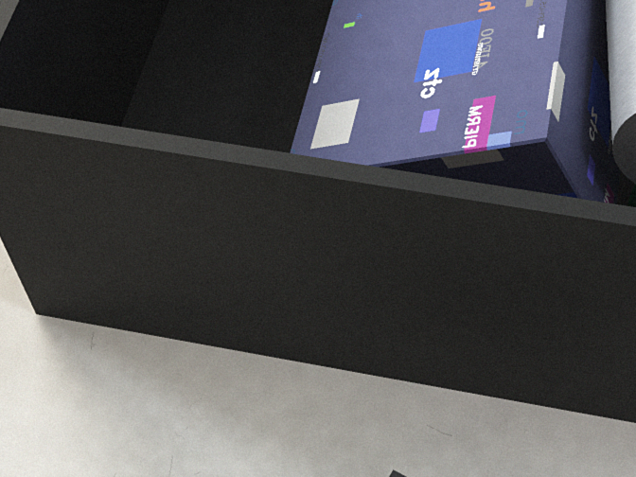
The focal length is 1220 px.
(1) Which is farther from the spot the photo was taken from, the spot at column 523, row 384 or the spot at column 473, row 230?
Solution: the spot at column 523, row 384
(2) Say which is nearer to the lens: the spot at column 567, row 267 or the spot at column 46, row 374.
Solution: The spot at column 567, row 267 is closer.
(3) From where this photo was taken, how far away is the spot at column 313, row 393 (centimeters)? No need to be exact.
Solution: That's 44 centimeters.
